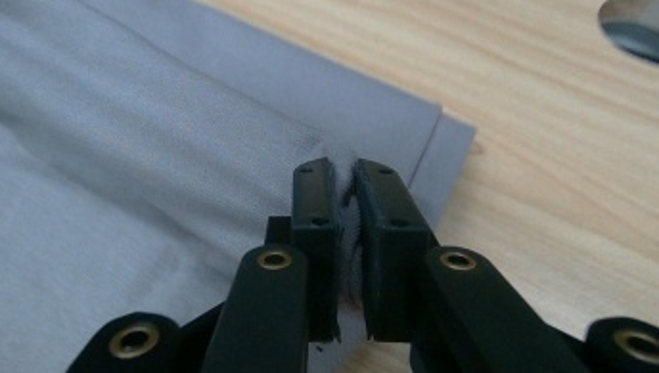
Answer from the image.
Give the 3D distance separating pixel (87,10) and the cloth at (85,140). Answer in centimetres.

6 cm

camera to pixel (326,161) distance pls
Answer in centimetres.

10 cm

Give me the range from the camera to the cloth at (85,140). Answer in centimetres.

12 cm

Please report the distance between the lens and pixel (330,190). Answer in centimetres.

9 cm

